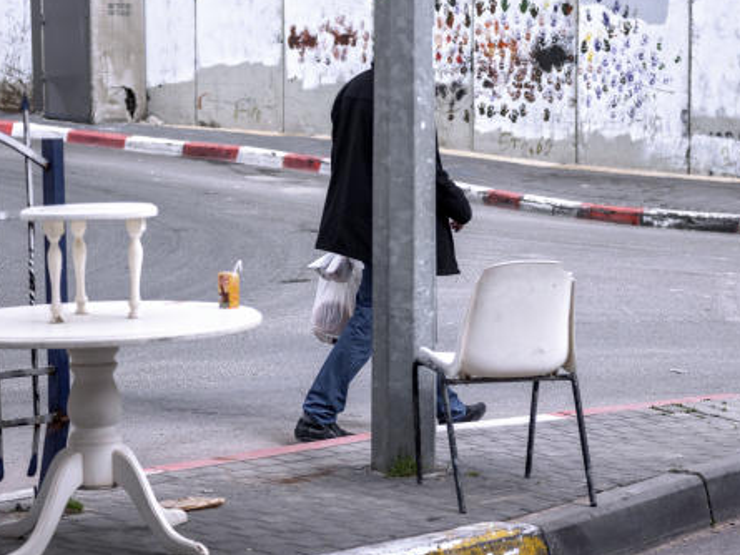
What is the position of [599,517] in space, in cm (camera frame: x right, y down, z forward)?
(78, 82, 605)

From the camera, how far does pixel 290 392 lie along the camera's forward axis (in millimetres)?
9026

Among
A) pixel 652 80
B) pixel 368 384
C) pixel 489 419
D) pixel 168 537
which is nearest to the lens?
pixel 168 537

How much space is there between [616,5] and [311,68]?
15.4ft

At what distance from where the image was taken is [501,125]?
21.4m

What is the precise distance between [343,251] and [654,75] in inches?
506

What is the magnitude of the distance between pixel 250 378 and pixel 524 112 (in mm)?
12242

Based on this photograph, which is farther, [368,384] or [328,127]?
[328,127]

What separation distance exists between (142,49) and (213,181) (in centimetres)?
606

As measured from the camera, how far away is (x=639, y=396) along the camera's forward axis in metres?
8.85

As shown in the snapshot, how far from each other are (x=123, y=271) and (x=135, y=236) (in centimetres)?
724

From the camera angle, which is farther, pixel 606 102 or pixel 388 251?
pixel 606 102

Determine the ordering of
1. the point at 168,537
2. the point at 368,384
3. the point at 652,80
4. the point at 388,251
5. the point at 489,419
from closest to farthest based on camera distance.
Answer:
the point at 168,537 → the point at 388,251 → the point at 489,419 → the point at 368,384 → the point at 652,80

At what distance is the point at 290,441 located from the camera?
797 centimetres

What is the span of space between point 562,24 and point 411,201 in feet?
47.2

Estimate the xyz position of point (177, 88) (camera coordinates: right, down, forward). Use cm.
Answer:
(-269, -263, 2445)

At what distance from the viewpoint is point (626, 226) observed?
55.2ft

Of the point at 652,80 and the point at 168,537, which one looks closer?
the point at 168,537

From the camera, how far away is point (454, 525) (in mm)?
5859

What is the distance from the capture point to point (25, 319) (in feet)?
19.0

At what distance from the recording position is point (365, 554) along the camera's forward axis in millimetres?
5473

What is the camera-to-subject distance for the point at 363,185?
7.66 m

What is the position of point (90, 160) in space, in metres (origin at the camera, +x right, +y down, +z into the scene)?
(-3.30, -1.39, 20.82)
